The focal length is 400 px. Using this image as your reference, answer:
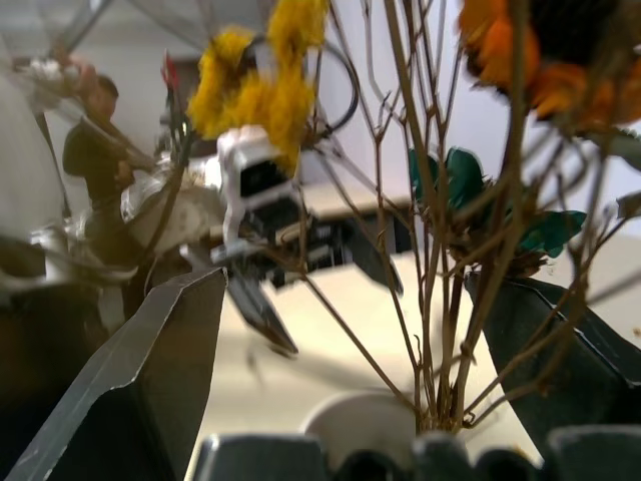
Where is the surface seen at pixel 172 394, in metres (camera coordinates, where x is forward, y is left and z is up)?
(0.067, 0.024, -0.026)

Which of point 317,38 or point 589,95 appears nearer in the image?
point 589,95

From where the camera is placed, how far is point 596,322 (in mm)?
69

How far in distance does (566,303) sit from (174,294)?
74mm

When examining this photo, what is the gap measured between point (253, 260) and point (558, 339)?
0.691 feet

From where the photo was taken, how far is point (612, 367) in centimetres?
6.1

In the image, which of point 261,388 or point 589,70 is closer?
point 589,70

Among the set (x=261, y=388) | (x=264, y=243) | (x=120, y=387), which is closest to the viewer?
(x=120, y=387)

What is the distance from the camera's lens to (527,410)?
0.080m

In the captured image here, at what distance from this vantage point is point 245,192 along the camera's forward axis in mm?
255

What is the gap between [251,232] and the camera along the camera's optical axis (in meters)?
0.261

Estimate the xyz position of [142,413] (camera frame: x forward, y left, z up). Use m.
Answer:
(0.060, 0.027, -0.027)

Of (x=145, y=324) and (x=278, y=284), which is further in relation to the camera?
(x=278, y=284)

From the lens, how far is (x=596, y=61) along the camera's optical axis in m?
0.083

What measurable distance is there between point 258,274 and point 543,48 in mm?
211

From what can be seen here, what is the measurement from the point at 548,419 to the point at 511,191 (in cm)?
4.6

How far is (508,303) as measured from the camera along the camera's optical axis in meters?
0.087

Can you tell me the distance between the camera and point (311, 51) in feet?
0.452

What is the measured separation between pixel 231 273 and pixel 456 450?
22.3 centimetres

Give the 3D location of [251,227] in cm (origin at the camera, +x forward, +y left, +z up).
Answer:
(26.1, 4.2, 0.8)

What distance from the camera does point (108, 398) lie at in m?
0.057

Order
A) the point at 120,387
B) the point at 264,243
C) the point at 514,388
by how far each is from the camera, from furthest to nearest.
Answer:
the point at 264,243
the point at 514,388
the point at 120,387
